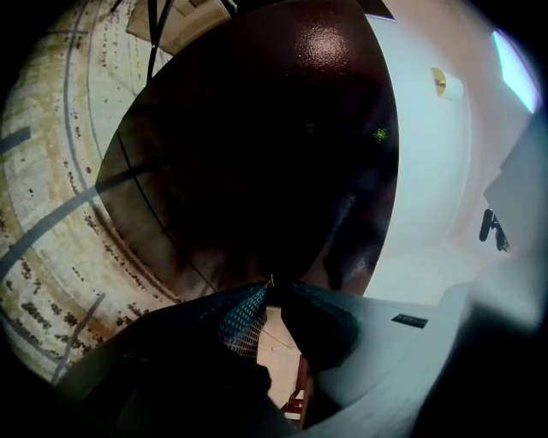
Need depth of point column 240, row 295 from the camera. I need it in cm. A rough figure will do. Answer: Somewhere near 8 centimeters.
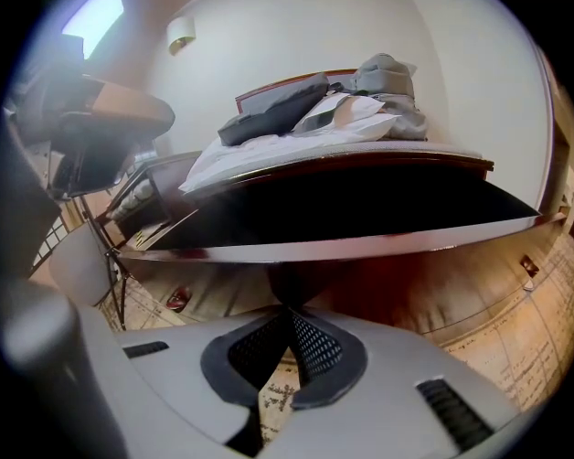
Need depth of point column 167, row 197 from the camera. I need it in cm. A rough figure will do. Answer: Somewhere near 65 centimeters.
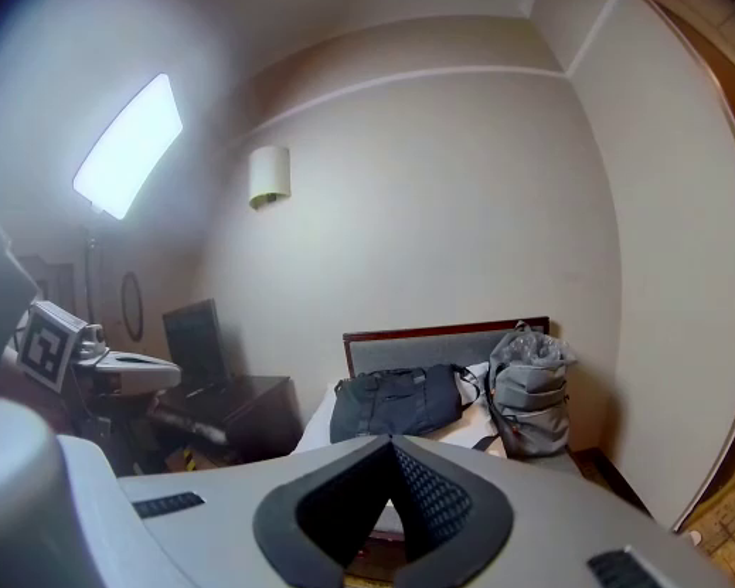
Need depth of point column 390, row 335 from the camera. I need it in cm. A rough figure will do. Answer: Somewhere near 90 centimeters.
